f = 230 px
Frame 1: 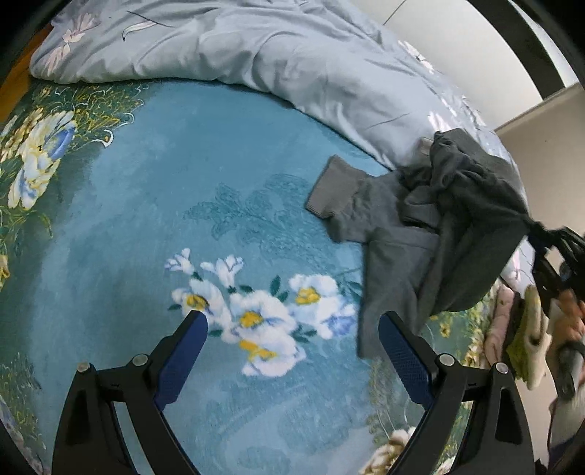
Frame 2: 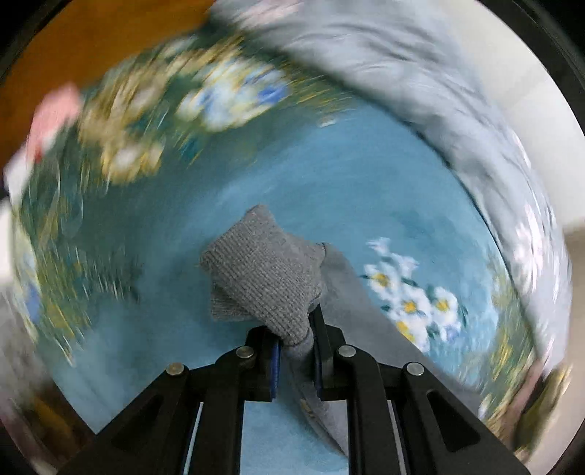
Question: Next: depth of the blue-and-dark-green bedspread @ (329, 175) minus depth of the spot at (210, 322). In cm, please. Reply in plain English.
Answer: 7.4 centimeters farther.

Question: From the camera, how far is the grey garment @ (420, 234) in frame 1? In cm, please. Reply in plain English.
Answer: 29.9 centimeters, roughly.

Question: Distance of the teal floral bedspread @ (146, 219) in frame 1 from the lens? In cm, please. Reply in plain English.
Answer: About 21.9 centimeters from the camera.

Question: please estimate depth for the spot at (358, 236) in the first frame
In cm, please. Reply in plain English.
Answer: Somewhere near 29.4 centimeters.

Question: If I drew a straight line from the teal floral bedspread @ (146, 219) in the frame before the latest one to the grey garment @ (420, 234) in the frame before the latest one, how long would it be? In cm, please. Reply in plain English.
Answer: About 36.9 centimeters apart.

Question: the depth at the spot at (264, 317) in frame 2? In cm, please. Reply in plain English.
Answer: The spot at (264, 317) in frame 2 sits about 8.9 centimeters away.

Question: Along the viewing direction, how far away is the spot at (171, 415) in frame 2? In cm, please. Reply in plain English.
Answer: Roughly 4.2 centimeters from the viewpoint.

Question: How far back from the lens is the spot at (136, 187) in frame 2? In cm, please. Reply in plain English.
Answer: About 24.1 centimeters from the camera.

